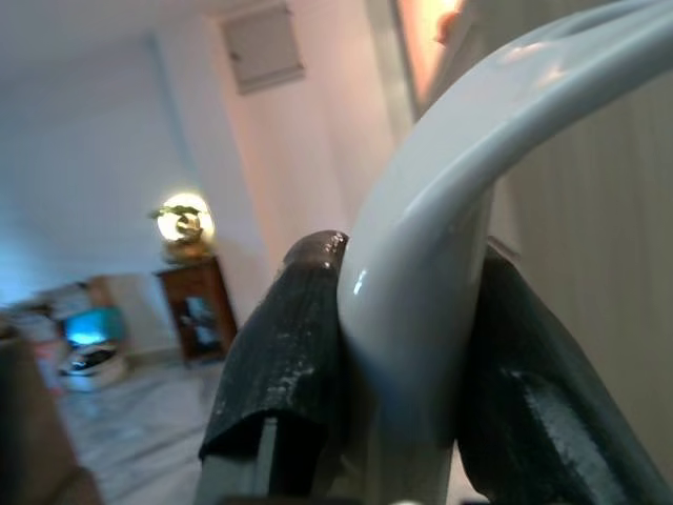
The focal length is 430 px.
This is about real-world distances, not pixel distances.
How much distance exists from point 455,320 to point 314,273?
0.071 ft

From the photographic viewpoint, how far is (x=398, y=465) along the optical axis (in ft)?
0.22

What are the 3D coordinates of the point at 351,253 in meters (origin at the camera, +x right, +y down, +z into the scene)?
(0.002, 0.001, 0.061)

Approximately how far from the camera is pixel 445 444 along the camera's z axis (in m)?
0.07

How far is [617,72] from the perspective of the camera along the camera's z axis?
6.2 cm

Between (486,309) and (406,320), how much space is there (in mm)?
13

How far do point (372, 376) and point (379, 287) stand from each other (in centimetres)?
1.4

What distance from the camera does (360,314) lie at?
0.06m

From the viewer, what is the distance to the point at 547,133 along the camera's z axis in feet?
0.21

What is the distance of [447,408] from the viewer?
6.3cm

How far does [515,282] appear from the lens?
6.3 centimetres

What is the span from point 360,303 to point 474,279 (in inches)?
0.62

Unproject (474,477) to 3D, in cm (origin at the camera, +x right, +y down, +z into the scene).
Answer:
(1.9, 3.2, 5.9)

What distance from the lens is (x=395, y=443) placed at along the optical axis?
66 mm

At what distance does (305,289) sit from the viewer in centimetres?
6.2

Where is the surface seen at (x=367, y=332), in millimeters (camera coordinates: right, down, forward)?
(4, 12, 58)

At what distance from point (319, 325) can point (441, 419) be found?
0.03 meters
